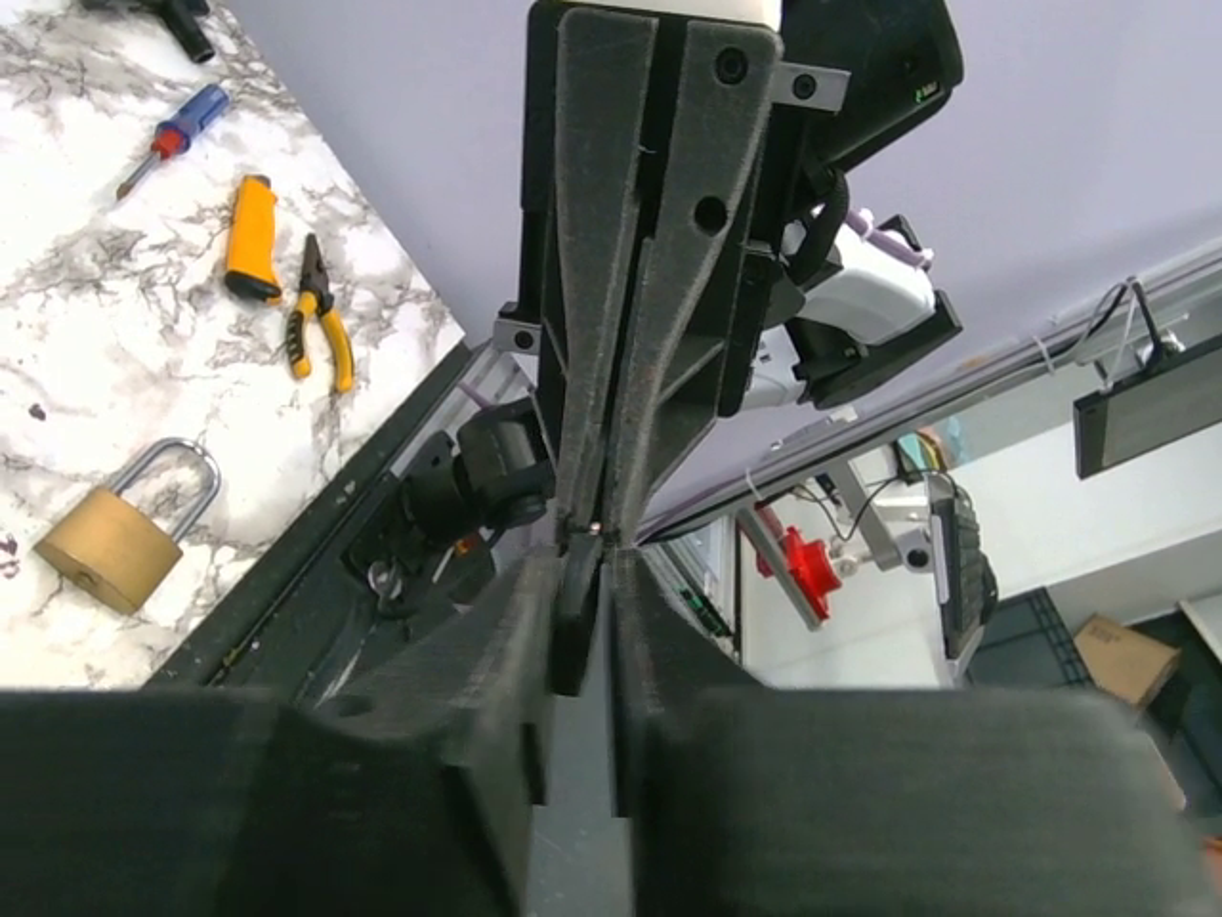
the brass padlock grip opening:
5.3 cm
measured depth of the brass padlock:
38.1 cm
